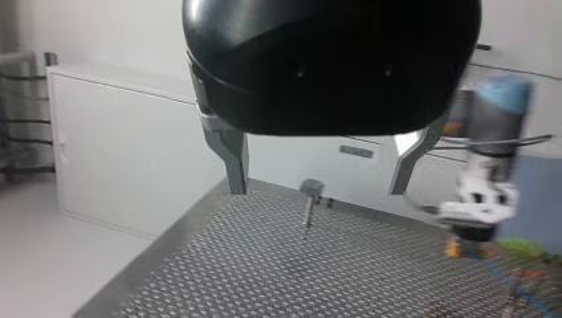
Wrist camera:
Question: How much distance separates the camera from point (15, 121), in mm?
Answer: 2098 millimeters

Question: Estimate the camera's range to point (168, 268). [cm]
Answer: 70.2 centimeters

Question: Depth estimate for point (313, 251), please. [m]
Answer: 0.815 meters

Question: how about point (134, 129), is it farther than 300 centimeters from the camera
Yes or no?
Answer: No

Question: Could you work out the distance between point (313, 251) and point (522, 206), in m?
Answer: 0.683 meters

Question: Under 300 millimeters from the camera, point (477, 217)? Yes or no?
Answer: No

